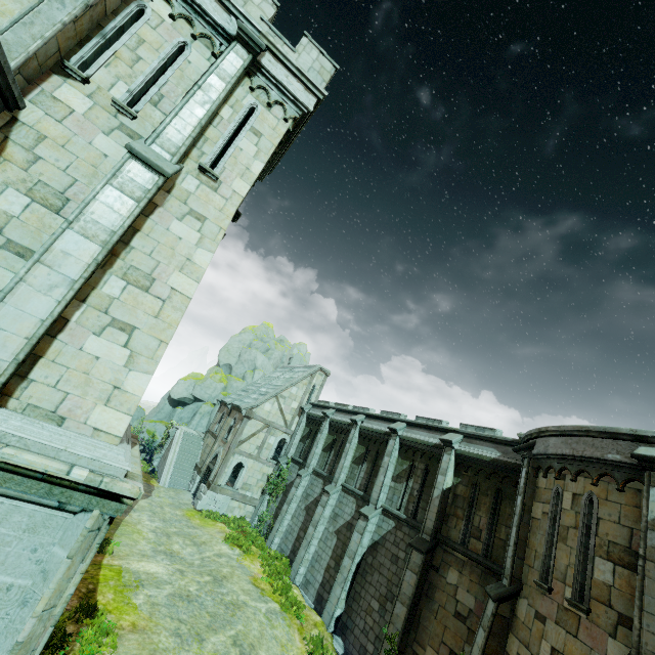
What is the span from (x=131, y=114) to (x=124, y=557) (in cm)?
1623

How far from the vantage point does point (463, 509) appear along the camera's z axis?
13.6 m

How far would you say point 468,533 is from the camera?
42.3ft

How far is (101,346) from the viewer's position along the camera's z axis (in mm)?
6000

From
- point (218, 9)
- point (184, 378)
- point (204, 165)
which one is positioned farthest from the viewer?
point (184, 378)

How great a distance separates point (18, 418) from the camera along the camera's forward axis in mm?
5145

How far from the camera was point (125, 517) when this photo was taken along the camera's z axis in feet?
57.7

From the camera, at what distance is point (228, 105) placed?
8.12 metres

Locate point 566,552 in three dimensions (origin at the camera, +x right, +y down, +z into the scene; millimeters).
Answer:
(6100, 5734, 8359)

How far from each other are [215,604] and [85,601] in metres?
4.64

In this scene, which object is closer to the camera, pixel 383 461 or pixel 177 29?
pixel 177 29

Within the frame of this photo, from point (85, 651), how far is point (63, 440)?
725 centimetres

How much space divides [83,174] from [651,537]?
13714mm

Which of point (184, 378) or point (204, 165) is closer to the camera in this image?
point (204, 165)

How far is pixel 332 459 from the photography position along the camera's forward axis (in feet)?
72.5

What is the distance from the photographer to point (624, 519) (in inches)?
300

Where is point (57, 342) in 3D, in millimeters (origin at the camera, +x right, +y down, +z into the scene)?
(-4670, 257, 5672)

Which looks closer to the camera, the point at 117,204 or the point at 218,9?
the point at 117,204

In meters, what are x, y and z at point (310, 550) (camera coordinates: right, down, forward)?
(-0.95, 12.50, 18.39)

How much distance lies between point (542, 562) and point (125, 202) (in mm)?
13248

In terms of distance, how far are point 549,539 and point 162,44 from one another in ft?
51.9

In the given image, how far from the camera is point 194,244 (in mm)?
7242

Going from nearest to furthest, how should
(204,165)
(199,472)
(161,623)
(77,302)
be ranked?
1. (77,302)
2. (204,165)
3. (161,623)
4. (199,472)
